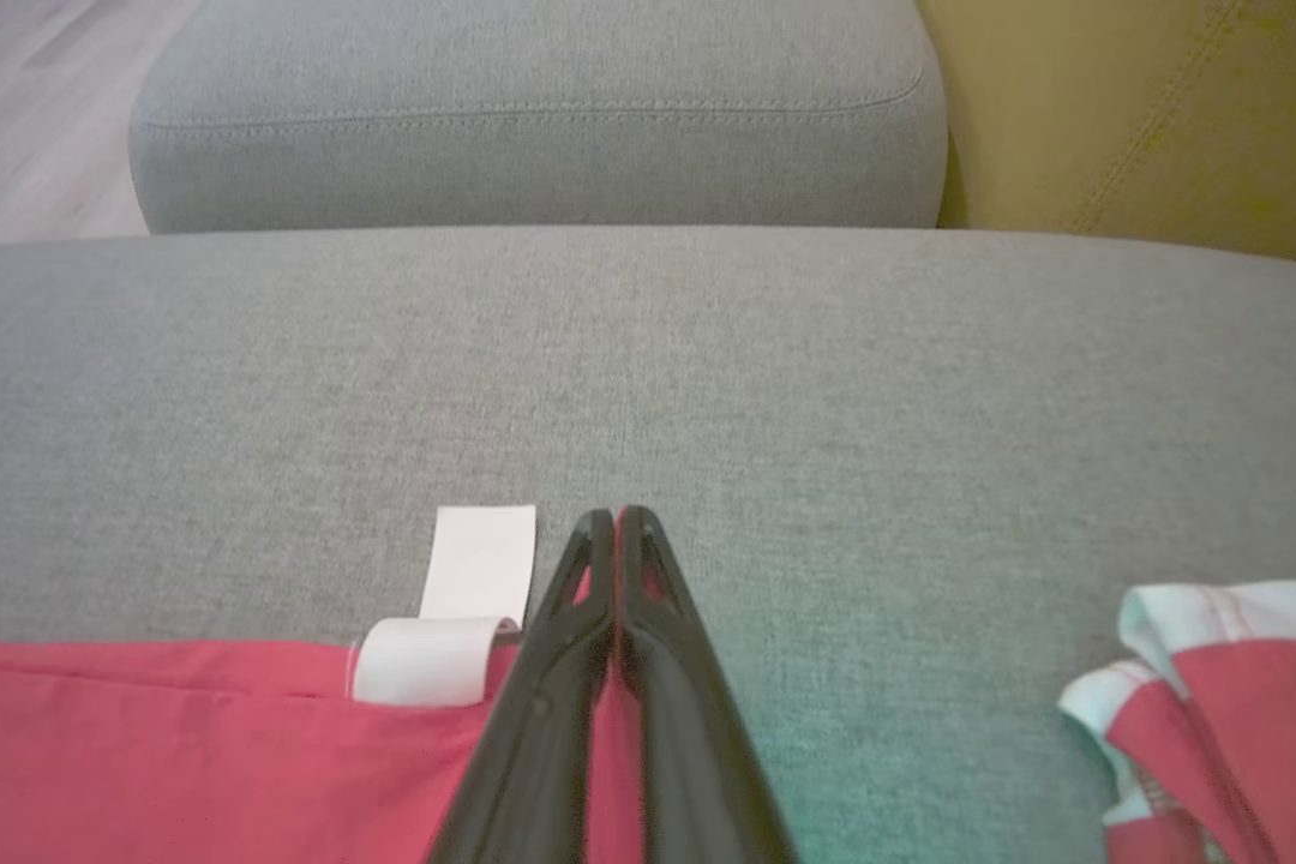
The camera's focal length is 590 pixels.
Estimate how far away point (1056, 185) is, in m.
0.320
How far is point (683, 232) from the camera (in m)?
0.234
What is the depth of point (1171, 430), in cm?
16.1
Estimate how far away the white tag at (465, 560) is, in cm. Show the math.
Real size ≈ 2.5 cm
Endpoints: (429, 559), (532, 563)
Apparent size = √((532 − 429)² + (563 − 559)²) = 103 px
Distance = focal length × real size ÷ apparent size = 590 × 2.5 ÷ 103 = 14.3 cm
